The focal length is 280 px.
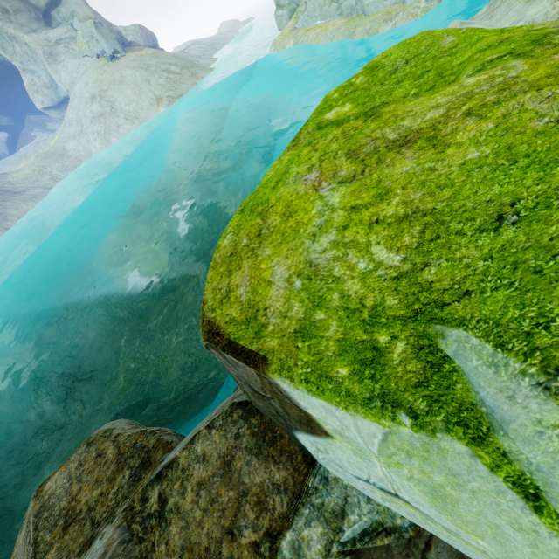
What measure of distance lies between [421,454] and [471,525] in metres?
0.35

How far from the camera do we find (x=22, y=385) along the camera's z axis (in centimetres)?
1800

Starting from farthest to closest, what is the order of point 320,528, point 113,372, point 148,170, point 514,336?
point 148,170 > point 113,372 > point 320,528 > point 514,336

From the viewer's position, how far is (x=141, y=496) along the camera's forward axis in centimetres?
273

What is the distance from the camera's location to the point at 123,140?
32969 mm

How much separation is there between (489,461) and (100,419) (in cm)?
1780

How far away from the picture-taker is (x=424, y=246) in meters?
1.23

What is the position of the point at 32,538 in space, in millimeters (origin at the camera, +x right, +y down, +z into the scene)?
(-2911, 3055, 3297)

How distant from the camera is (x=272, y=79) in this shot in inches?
875

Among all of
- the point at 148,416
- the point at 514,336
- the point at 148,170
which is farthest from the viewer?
the point at 148,170

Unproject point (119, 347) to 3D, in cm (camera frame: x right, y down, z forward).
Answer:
(-1125, 475, 1962)

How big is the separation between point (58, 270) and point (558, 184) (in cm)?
2910

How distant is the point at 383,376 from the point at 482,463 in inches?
16.4

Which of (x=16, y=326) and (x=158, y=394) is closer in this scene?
(x=158, y=394)

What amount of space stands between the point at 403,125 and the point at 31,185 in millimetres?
41286

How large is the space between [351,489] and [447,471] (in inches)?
39.5

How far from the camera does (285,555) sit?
181 cm

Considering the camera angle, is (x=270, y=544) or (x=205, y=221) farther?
(x=205, y=221)

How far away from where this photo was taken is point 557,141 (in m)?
1.08

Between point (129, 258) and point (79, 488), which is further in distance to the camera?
point (129, 258)

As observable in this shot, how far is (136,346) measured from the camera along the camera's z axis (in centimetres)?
1719

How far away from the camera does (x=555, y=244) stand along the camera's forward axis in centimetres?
95

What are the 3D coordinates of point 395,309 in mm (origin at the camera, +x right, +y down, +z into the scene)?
(505, 131, 1219)
